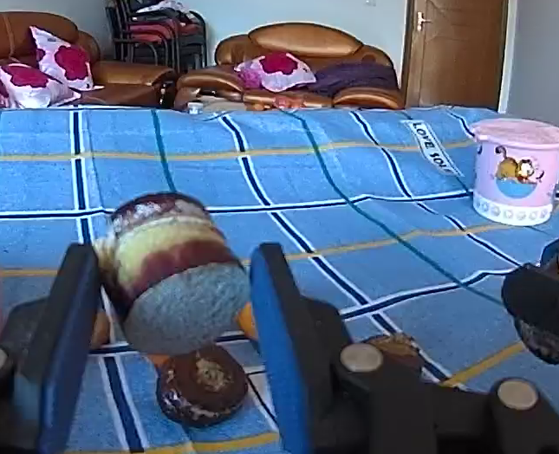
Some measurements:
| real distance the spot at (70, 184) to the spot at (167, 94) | 3.222 meters |
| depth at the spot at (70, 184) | 0.409 meters |
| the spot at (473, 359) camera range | 0.274 meters |
